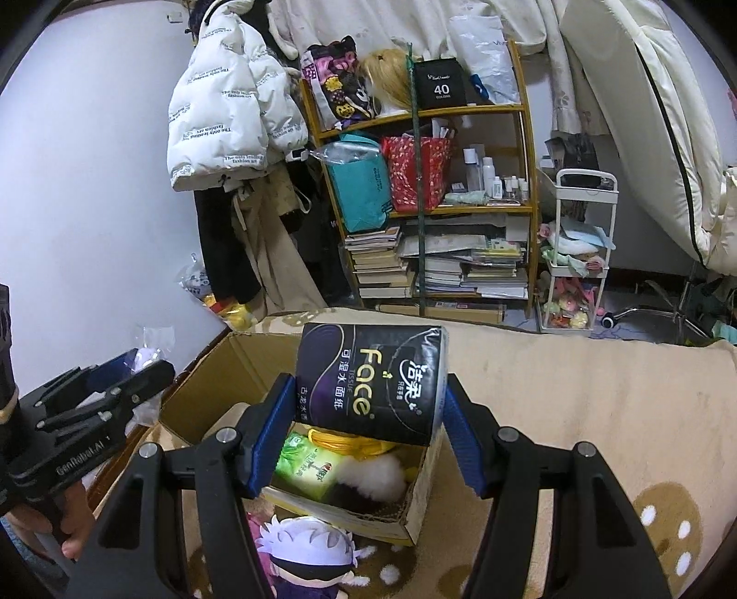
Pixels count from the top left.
[request] What depth does the camera see the point at column 400, row 101 at? [meters]
[reply] 0.730
[request] Is the point at column 328, row 490 set back farther from the camera than the point at column 337, row 237?
[reply] no
[request] How far off is the point at column 207, row 148 from whoever took this picture? [meters]
[reply] 0.551
[request] The point at column 527, row 448 and the point at column 356, row 506: which one is nearer to the camera?
[reply] point at column 527, row 448
